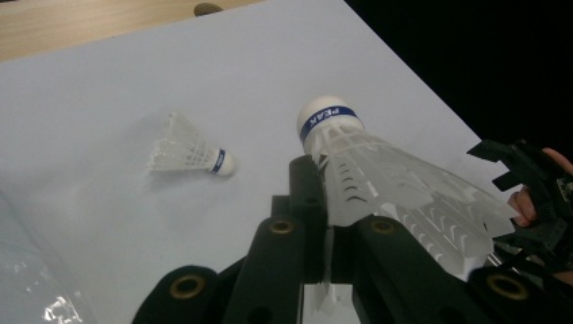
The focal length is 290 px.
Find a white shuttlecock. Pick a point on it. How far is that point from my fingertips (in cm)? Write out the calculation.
Where the fingertips would meet: at (311, 181), depth: about 11.4 cm
White shuttlecock: at (185, 151), depth: about 26.5 cm
Forward = object depth - fingertip depth = 26.5 - 11.4 = 15.1 cm
Right of the fingertips: about -10.1 cm
Down from the fingertips: about -1.7 cm
Distance = sqrt(forward^2 + right^2 + down^2) = sqrt(15.1^2 + (-10.1)^2 + (-1.7)^2) = 18.2 cm
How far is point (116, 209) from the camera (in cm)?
26.2
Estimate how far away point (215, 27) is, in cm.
40.0
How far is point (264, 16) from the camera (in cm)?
44.5
